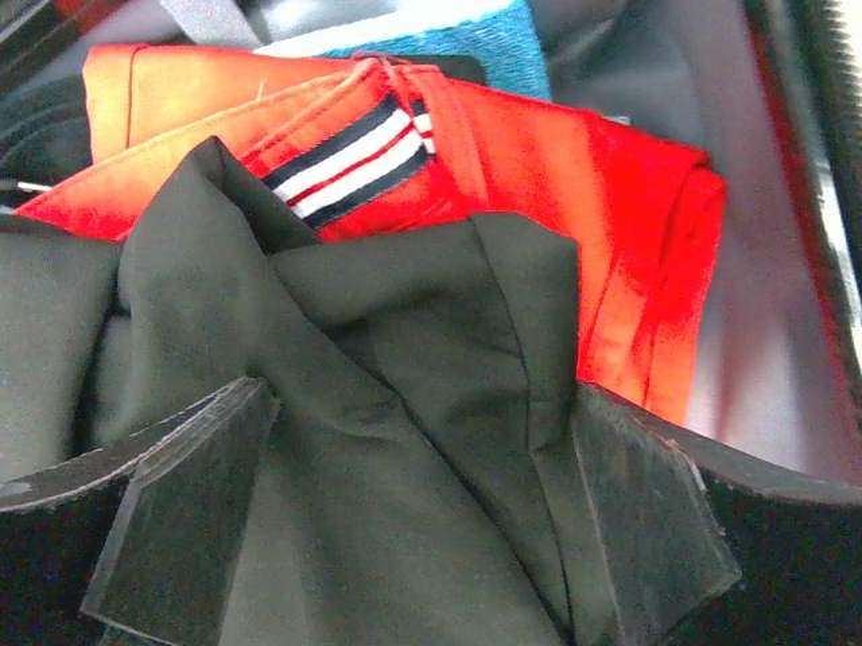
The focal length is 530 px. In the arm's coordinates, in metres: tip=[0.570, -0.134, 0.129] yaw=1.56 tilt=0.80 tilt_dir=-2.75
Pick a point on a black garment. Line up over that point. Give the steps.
Black garment: pixel (404, 404)
Where the gripper would land: (420, 390)
Offset right in the picture ≈ 0.002 m
Offset up in the picture ≈ 0.000 m
Picture right, in the arm's axes = (cos(yaw), sin(yaw)) = (cos(1.56), sin(1.56)) = (0.011, 1.000)
Picture up, in the arm's axes = (-sin(yaw), cos(yaw)) = (-1.000, 0.011)
Move = offset right × picture right + offset up × picture up = 0.002 × (0.011, 1.000) + 0.000 × (-1.000, 0.011) = (0.000, 0.002) m
New position = tip + move = (0.570, -0.134) + (0.000, 0.002) = (0.570, -0.132) m
Length of the move = √(0.000² + 0.002²) = 0.002 m
Lined up to begin with (within 0.02 m)? 0.002 < 0.02, so yes
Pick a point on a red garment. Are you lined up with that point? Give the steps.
Red garment: pixel (593, 202)
Where the gripper would land: (420, 390)
Offset right in the picture ≈ 0.042 m
Offset up in the picture ≈ 0.053 m
Picture right, in the arm's axes = (cos(yaw), sin(yaw)) = (cos(1.56), sin(1.56)) = (0.011, 1.000)
Picture up, in the arm's axes = (-sin(yaw), cos(yaw)) = (-1.000, 0.011)
Move = offset right × picture right + offset up × picture up = 0.042 × (0.011, 1.000) + 0.053 × (-1.000, 0.011) = (-0.053, 0.043) m
New position = tip + move = (0.570, -0.134) + (-0.053, 0.043) = (0.517, -0.091) m
Length of the move = √((-0.053)² + 0.043²) = 0.068 m
Lined up (within 0.02 m)? 0.068 ≥ 0.02, so no
